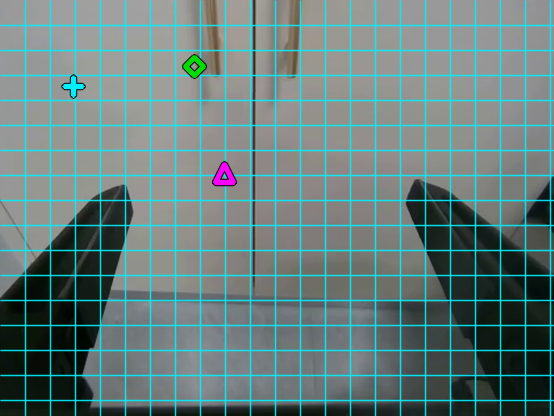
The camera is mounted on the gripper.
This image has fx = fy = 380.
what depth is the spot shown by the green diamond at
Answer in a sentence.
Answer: The z-distance from the camera to the spot shown by the green diamond is 15.4 inches.
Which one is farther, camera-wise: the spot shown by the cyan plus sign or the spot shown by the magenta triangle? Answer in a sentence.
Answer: From the camera's viewpoint, the farther of the spot shown by the cyan plus sign and the spot shown by the magenta triangle is the spot shown by the magenta triangle.
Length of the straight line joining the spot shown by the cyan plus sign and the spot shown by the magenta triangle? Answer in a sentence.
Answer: The estimated distance from the spot shown by the magenta triangle to the spot shown by the cyan plus sign is 7.9 inches.
